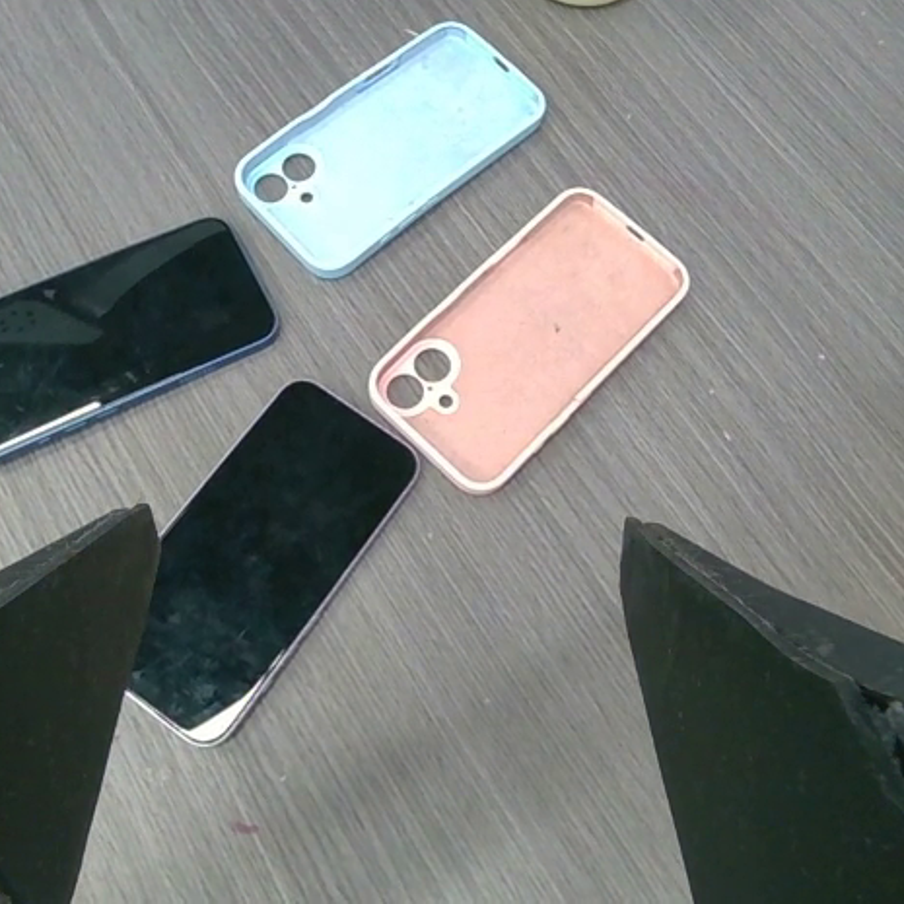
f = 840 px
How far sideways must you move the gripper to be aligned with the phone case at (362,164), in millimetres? 16 millimetres left
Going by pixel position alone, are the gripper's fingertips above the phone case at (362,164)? no
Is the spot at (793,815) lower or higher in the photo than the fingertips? lower
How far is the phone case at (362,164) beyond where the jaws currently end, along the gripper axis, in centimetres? 28.2 centimetres
